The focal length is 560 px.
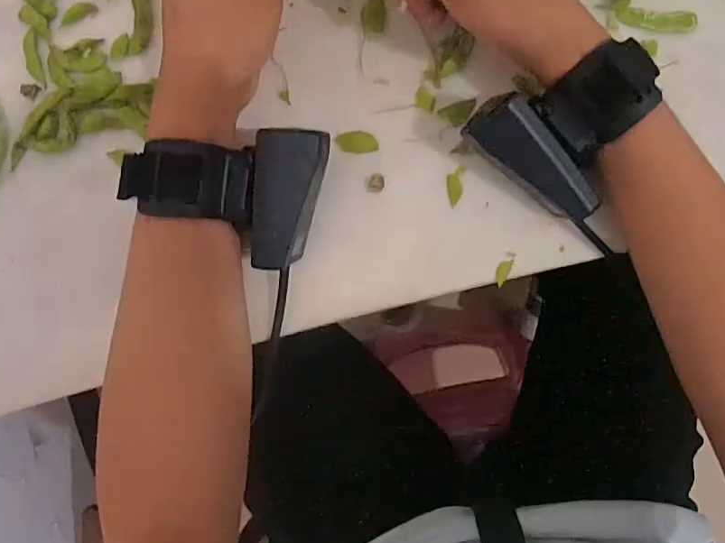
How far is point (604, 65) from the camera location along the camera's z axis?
0.22m

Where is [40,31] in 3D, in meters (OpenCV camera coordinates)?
(-0.211, -0.173, 0.306)

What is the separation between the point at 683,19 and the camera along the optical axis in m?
0.27

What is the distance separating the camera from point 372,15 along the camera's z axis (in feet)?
0.94

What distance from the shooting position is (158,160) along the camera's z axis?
0.24 meters

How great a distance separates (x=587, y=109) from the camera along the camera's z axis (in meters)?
0.23

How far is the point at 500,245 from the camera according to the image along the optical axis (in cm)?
29.0

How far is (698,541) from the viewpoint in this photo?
0.35 meters

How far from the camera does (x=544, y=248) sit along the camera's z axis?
28.9cm

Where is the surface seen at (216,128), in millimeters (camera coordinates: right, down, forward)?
(-67, -68, 248)

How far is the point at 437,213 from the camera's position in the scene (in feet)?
0.96

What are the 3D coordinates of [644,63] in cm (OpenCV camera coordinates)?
(12.5, -9.9, 21.5)
